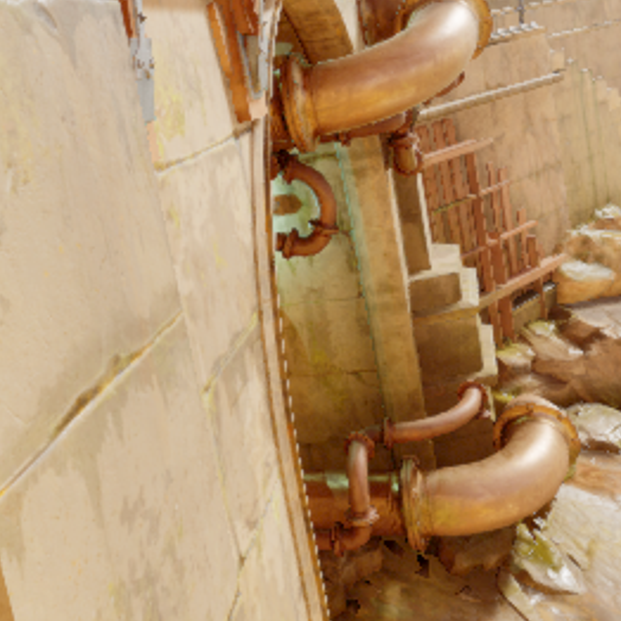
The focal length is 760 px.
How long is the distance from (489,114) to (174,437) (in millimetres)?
9097

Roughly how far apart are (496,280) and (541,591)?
153 inches

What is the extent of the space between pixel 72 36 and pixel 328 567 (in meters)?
6.40

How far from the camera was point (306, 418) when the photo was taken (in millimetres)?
7419

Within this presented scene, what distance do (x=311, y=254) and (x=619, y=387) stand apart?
5.50 m

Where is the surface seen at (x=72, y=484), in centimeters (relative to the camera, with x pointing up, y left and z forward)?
(-24, 34, 107)

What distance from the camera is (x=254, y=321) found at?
2643 millimetres

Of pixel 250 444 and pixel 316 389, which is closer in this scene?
pixel 250 444

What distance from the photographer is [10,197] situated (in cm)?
95

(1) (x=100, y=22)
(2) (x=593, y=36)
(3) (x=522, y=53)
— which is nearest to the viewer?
(1) (x=100, y=22)

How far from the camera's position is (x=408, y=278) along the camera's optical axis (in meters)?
7.60

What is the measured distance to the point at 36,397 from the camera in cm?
99

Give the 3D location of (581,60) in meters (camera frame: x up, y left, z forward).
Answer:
(5.36, -5.62, 16.37)

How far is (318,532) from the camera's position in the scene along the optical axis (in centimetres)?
671

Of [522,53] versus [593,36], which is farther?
[593,36]

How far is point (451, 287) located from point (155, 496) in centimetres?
648

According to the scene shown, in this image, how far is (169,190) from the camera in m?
1.99

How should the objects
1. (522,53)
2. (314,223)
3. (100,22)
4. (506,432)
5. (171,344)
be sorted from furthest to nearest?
(522,53)
(506,432)
(314,223)
(171,344)
(100,22)

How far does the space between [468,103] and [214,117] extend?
7.38 meters

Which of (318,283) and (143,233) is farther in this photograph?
(318,283)

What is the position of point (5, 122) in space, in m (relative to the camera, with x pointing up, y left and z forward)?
(0.25, 0.41, 0.95)

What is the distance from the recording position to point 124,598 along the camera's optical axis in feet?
3.94

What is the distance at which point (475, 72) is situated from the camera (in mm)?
9457
